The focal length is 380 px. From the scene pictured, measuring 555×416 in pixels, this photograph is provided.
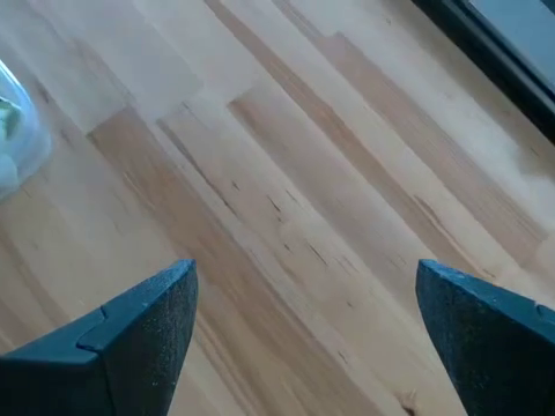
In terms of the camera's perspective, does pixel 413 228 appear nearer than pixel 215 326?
No

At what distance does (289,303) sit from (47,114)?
0.698ft

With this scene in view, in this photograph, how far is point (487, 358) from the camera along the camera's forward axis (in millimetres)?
77

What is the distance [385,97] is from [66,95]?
23.6cm

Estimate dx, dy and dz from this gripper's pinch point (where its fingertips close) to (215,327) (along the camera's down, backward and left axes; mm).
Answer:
(59, -133, 51)

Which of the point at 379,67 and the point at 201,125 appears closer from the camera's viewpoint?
the point at 201,125

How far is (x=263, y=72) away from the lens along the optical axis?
286 millimetres

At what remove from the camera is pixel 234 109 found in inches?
10.90

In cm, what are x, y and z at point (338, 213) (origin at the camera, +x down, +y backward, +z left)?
(0.4, -26.8, -4.3)

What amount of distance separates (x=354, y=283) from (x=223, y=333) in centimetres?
9.4

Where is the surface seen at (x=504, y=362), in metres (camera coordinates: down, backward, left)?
(0.030, -0.072, -0.044)

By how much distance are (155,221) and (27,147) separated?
9.0 cm

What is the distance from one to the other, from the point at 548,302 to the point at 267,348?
0.206m

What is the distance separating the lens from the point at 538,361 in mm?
64

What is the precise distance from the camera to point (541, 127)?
29.7 cm

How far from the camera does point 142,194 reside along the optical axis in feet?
0.840

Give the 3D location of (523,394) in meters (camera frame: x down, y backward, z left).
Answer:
(0.034, -0.068, -0.045)

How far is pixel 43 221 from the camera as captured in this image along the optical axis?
0.245 metres

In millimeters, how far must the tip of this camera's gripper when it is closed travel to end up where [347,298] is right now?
157

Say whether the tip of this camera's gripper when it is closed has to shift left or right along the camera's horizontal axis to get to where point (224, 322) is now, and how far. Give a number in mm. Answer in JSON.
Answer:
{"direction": "left", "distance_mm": 45}

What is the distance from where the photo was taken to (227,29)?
0.955ft

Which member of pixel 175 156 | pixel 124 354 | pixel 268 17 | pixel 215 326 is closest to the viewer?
pixel 124 354

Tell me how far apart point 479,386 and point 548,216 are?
26.4 cm

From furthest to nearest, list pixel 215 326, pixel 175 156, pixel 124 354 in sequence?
1. pixel 175 156
2. pixel 215 326
3. pixel 124 354

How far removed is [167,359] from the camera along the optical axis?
83mm

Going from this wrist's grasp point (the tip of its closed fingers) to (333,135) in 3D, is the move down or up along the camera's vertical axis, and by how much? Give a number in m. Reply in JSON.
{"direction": "up", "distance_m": 0.073}

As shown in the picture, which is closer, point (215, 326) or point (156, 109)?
point (215, 326)
